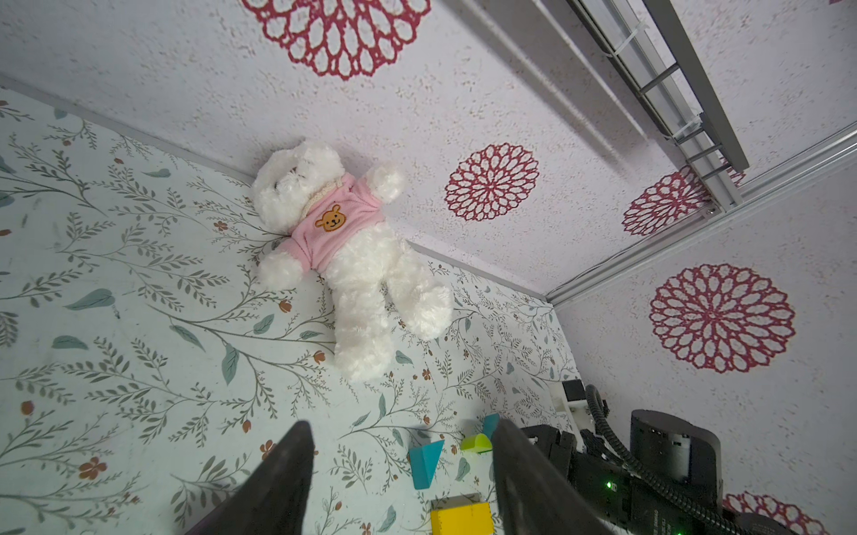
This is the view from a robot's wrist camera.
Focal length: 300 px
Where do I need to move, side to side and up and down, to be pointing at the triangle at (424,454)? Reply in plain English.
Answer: Aiming the tool tip at the triangle at (424,454) without moving forward requires 1.9 centimeters to the right and 26.3 centimeters down.
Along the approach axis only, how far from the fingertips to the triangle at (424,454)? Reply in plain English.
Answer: Ignoring sideways offset, the triangle at (424,454) is ahead of the fingertips along the gripper's axis by 16.1 centimeters.
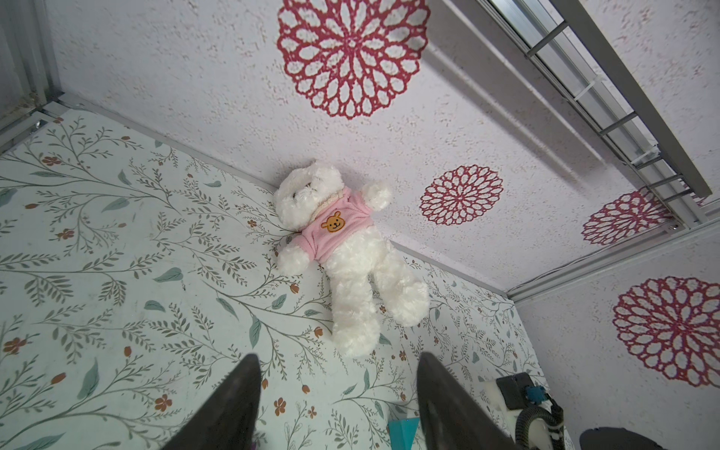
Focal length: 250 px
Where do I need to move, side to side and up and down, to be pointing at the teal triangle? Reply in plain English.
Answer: Aiming the tool tip at the teal triangle without moving forward requires 8.7 centimeters to the right and 31.7 centimeters down.
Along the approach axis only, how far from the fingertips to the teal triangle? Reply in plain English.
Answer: Ignoring sideways offset, the teal triangle is ahead of the fingertips along the gripper's axis by 13.2 centimeters.
